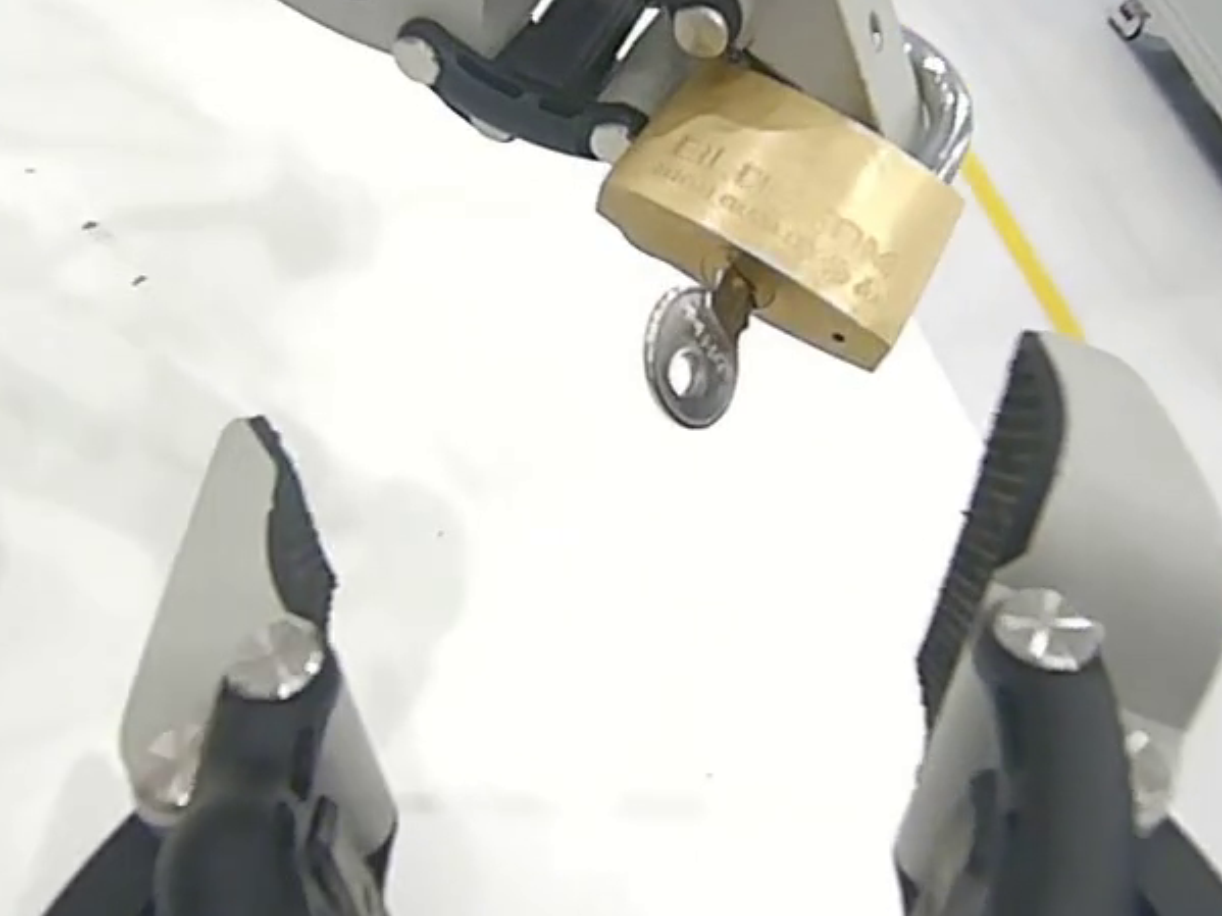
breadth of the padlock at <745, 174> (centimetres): 2.8
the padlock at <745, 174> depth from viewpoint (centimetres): 14.5
